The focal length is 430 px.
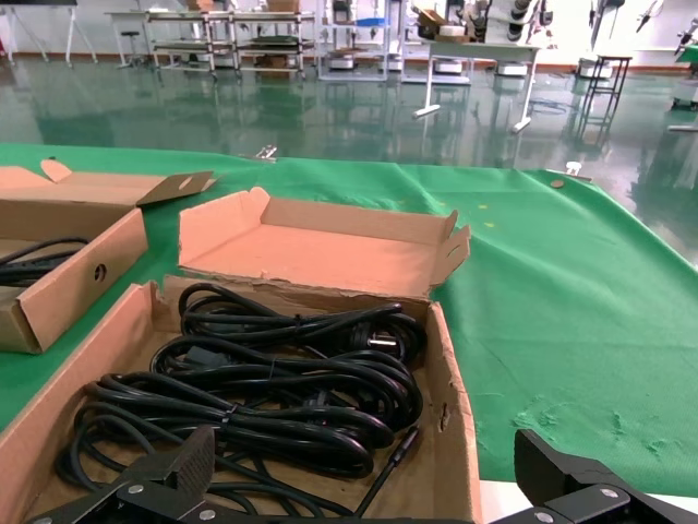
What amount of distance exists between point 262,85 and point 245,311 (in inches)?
174.41

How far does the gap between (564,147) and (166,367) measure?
10.004ft

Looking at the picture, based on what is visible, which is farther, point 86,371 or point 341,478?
point 86,371

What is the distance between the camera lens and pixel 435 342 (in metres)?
0.303

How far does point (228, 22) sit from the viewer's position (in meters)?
4.407

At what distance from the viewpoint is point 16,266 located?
391mm

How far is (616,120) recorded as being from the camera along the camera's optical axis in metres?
3.281

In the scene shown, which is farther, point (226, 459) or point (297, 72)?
point (297, 72)

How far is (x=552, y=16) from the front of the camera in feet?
8.821

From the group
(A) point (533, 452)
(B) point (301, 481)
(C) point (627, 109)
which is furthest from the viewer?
(C) point (627, 109)

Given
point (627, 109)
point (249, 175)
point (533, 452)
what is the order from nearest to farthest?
point (533, 452) → point (249, 175) → point (627, 109)

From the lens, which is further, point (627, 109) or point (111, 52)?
point (111, 52)

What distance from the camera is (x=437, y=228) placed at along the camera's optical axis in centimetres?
48.8

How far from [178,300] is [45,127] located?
3764mm

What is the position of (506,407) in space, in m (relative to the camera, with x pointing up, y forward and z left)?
(-0.100, 0.295, -0.108)

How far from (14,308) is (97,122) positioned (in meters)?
3.673

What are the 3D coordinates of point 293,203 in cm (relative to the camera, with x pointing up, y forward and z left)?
(7.6, 54.0, 7.2)

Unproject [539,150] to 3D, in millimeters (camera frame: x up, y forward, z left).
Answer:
(741, 2767, -1225)

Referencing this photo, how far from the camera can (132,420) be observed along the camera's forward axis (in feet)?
0.849

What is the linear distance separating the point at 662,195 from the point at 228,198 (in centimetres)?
250.0

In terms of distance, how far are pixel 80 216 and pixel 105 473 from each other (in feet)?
1.033

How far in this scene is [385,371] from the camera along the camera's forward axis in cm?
28.0

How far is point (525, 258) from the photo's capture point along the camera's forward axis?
0.462 m
